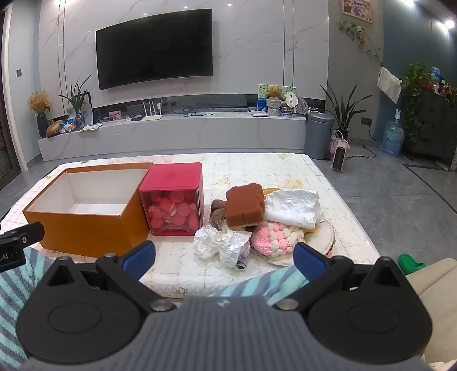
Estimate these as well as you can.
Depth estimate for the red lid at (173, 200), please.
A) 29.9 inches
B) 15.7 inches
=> B
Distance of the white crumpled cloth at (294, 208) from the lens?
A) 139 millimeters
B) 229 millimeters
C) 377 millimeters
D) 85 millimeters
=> C
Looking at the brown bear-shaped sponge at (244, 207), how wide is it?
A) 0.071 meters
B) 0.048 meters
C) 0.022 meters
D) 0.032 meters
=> A
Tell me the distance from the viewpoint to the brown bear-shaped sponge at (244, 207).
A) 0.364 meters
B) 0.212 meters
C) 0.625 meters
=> A
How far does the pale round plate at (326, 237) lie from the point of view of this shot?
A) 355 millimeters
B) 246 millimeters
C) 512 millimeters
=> A
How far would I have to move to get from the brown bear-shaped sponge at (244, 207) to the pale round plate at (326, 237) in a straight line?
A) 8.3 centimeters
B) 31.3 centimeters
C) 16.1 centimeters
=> C
